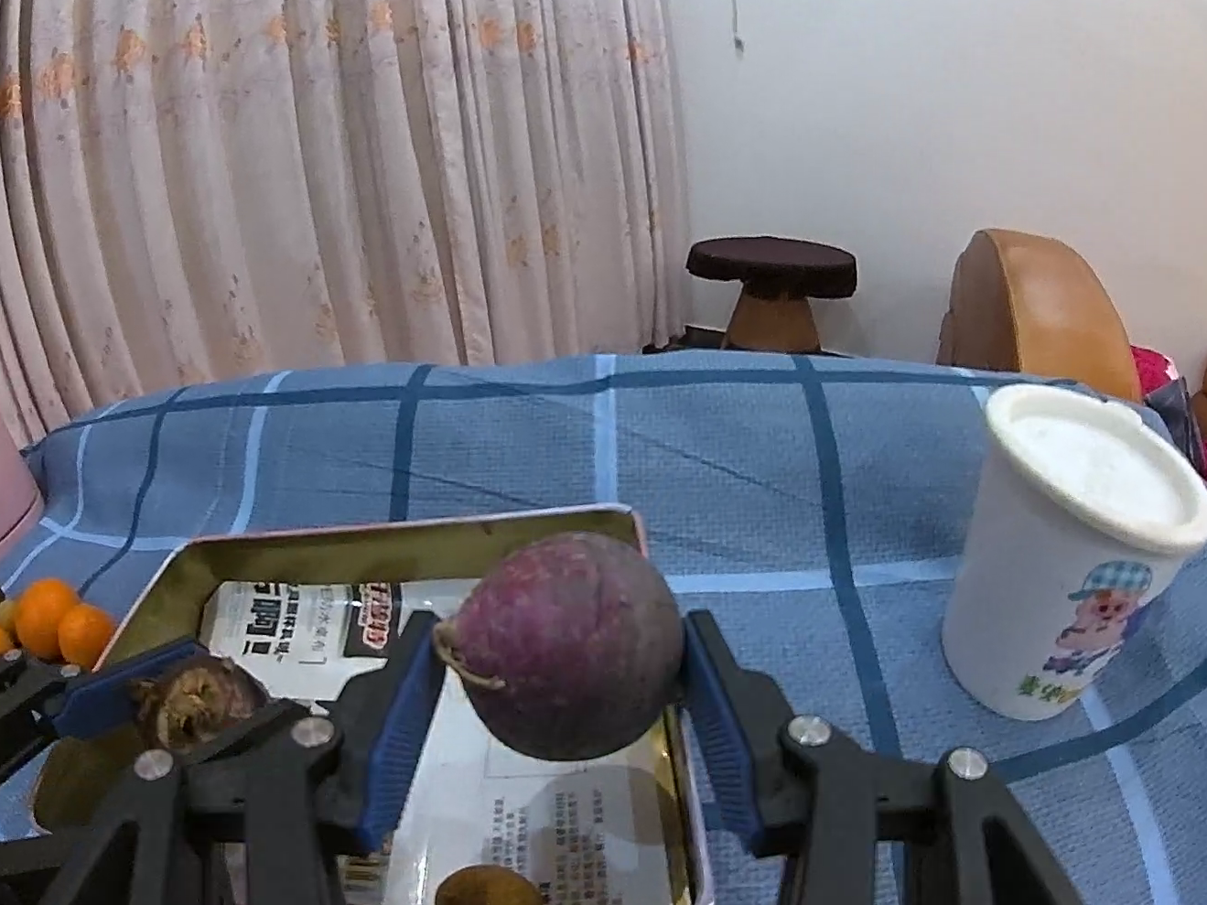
will need to grip the purple fruit at x=565, y=647, how wide is it
I need it in millimetres. Answer: 44
How far does the dark fruit at x=484, y=899 lie from the point of view of this shot? I need it in millimetres. Answer: 107
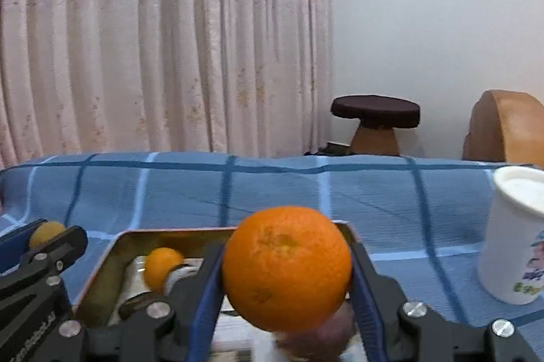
will need to grip the large orange at x=286, y=259, how wide is it
I need it in millimetres. Answer: 42
How far does the large orange at x=286, y=259 lie from the point of view of this shot? I need it in millimetres. Answer: 91
